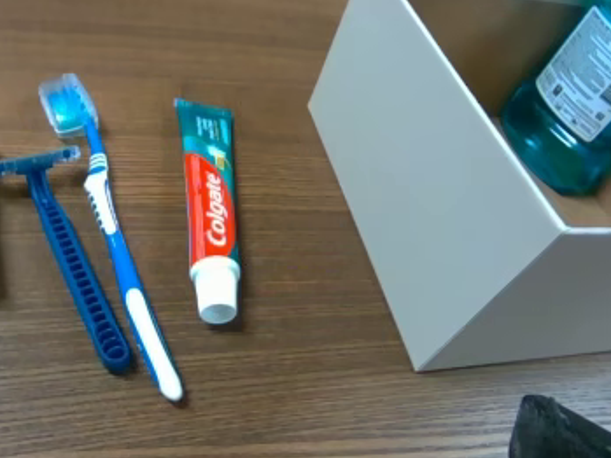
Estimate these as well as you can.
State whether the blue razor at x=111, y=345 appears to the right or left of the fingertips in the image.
left
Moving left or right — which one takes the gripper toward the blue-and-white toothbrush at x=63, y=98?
left
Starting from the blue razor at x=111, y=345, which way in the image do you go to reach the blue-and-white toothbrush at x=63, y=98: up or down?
up
